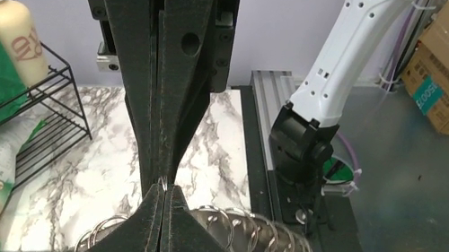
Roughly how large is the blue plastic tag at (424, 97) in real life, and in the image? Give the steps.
True size ~ 5.7 cm
Edges: (417, 105), (437, 84)
Apparent size = sqrt((437 - 417)**2 + (105 - 84)**2) = 29 px
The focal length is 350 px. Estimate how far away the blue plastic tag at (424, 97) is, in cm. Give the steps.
Distance from the camera = focal length * true size / apparent size = 350 * 5.7 / 29 = 68.8 cm
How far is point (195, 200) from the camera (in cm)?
58.8
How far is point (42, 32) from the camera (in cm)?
77.9
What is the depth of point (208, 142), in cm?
68.2
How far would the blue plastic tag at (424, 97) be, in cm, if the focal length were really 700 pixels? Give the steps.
Distance from the camera = focal length * true size / apparent size = 700 * 5.7 / 29 = 137.6 cm
